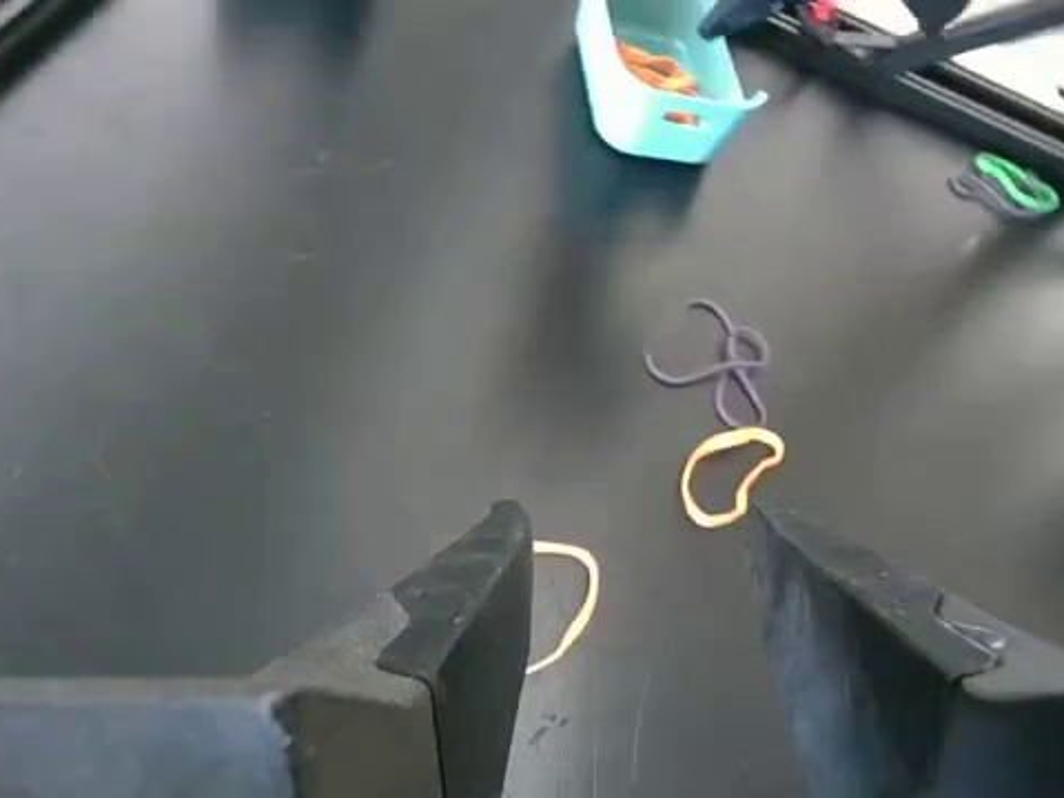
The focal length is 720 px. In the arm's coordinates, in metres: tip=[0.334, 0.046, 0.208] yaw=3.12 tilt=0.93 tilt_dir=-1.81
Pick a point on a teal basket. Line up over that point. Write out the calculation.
Teal basket: at (619, 123)
Where the gripper would land: (455, 720)
Gap right in the picture ~ 0.062 m
Gap up in the picture ~ 0.330 m
Picture right, in the arm's axes = (cos(yaw), sin(yaw)) = (cos(3.12), sin(3.12)) = (-1.000, 0.022)
Picture up, in the arm's axes = (-sin(yaw), cos(yaw)) = (-0.022, -1.000)
Move = gap right * picture right + gap up * picture up = 0.062 * (-1.000, 0.022) + 0.330 * (-0.022, -1.000) = (-0.069, -0.329) m
Goal = tip + move = (0.334, 0.046) + (-0.069, -0.329) = (0.265, -0.283) m
Distance to move = sqrt((-0.069)**2 + (-0.329)**2) = 0.336 m
Lined up to begin with (within 0.02 m)? 0.336 >= 0.02, so no
